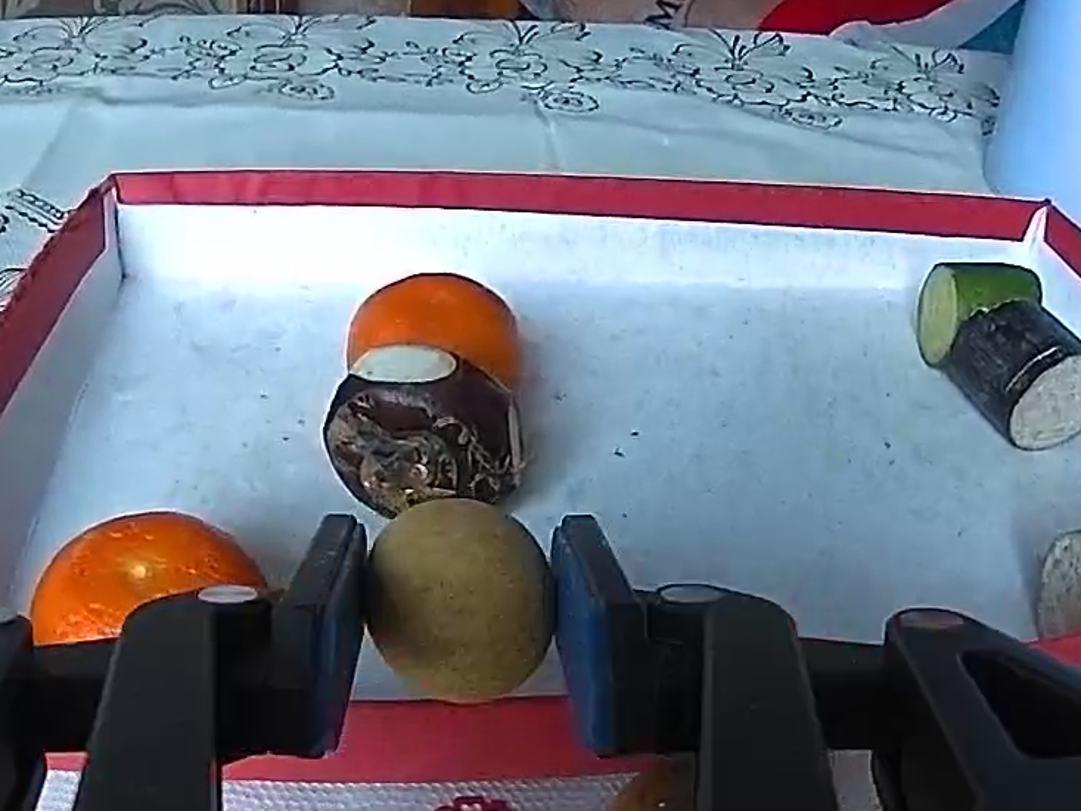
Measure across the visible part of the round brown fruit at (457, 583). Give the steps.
Actual size ≈ 2.7 cm
Edges: (457, 499), (457, 702)
Size in pixels = 702 - 499 = 203 px
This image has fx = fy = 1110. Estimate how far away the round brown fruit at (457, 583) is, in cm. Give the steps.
Depth = focal length * actual size / size in pixels = 1110 * 2.7 / 203 = 14.8 cm
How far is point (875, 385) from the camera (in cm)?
29.9
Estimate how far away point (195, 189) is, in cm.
32.0
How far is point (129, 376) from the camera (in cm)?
28.7
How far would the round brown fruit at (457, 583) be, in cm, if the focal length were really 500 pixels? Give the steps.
Depth = focal length * actual size / size in pixels = 500 * 2.7 / 203 = 6.7 cm
